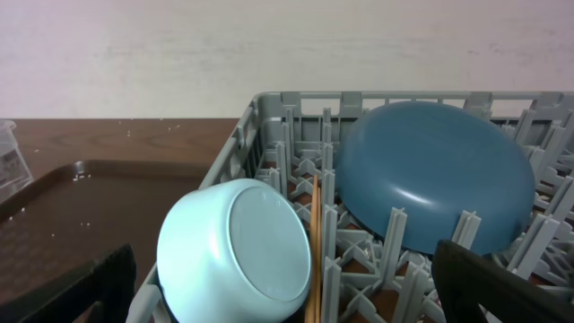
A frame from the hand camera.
- The white bowl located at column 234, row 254, left of the hand or right of it?
= left
- How far is the white bowl in front of your fingers, counting only the direction they point? (in centimetres) Number only.
= 6.0
